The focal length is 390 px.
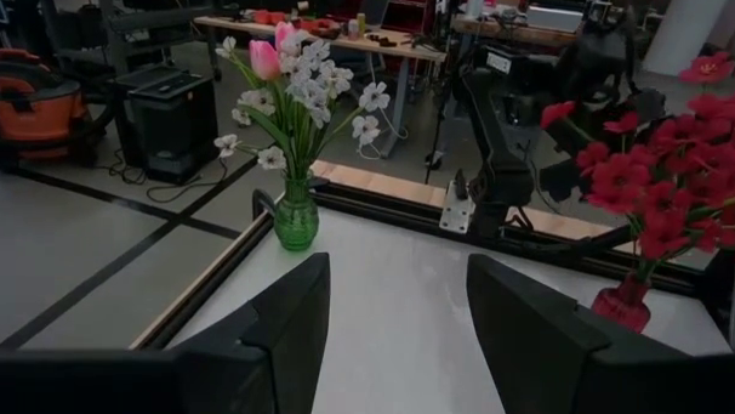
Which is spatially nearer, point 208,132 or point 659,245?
point 659,245

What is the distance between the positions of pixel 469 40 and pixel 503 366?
273.6cm

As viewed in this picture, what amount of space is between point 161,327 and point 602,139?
0.579m

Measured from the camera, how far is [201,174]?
2.504 metres

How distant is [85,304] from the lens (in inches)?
61.45

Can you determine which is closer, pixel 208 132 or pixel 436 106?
pixel 208 132

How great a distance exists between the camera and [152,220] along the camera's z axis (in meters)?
2.063

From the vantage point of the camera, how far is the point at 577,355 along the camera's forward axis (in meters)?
0.060

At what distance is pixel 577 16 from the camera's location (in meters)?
2.293

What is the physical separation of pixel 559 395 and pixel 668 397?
0.075ft

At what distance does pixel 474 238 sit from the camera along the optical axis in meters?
0.711

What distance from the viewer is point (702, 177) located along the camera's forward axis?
0.304 m

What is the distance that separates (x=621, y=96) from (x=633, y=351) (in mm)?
486

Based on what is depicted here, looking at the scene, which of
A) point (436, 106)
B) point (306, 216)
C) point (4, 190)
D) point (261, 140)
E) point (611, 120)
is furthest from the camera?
point (436, 106)

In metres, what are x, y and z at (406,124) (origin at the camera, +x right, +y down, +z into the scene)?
(0.357, -0.751, 3.576)

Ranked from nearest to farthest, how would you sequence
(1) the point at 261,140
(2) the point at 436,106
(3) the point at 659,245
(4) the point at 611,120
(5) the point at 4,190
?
(3) the point at 659,245
(4) the point at 611,120
(5) the point at 4,190
(1) the point at 261,140
(2) the point at 436,106

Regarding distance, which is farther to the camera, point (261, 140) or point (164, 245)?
point (261, 140)

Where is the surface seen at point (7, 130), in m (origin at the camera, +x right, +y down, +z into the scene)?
(-2.031, -0.432, 2.195)

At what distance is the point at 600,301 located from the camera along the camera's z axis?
50.1cm

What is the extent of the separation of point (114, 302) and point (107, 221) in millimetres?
632

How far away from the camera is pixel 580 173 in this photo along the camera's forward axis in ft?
1.369

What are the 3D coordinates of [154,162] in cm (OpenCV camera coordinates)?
(-128.9, -27.2, 236.3)

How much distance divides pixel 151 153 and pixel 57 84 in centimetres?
67.8
